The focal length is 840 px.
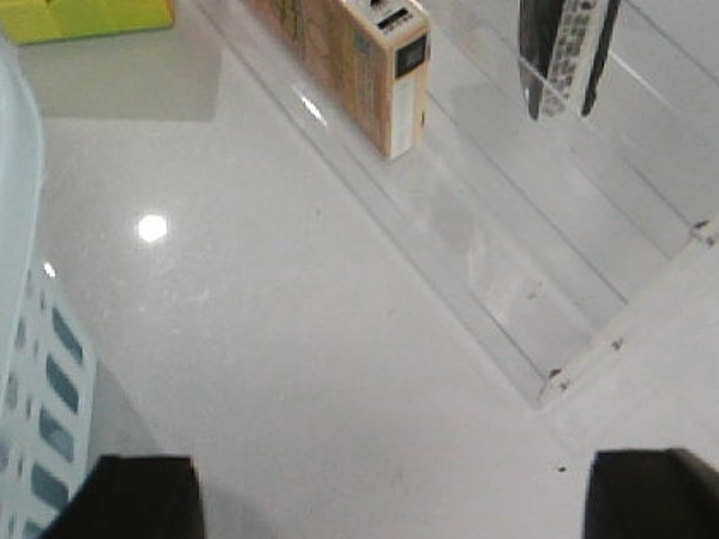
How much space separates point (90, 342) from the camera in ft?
1.22

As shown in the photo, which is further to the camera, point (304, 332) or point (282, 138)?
point (282, 138)

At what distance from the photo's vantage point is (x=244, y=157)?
1.429ft

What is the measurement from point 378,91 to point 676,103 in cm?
16.9

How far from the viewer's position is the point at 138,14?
17.94 inches

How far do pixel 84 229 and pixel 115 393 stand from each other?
0.289ft

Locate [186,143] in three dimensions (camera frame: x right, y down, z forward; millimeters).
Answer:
(-89, -65, 440)

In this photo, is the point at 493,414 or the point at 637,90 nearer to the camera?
the point at 493,414

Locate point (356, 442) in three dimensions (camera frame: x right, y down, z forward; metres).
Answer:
(-0.001, 0.076, 0.369)

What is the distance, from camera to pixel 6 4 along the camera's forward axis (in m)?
0.44

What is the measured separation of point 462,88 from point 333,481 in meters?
0.22

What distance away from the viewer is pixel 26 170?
0.741 ft

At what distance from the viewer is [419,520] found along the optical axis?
1.162 feet

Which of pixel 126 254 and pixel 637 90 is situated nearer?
pixel 126 254

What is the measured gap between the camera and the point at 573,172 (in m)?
0.43

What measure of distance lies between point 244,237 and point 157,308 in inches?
2.12

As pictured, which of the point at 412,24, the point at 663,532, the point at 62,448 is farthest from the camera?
the point at 412,24

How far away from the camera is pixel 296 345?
0.39 metres

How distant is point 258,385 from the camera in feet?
1.25

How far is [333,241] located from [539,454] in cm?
13.9

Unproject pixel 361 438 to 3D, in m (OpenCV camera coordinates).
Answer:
(0.001, 0.074, 0.370)

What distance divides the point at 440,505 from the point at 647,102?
238 mm

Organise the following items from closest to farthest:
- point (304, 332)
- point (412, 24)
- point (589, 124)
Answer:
1. point (412, 24)
2. point (304, 332)
3. point (589, 124)
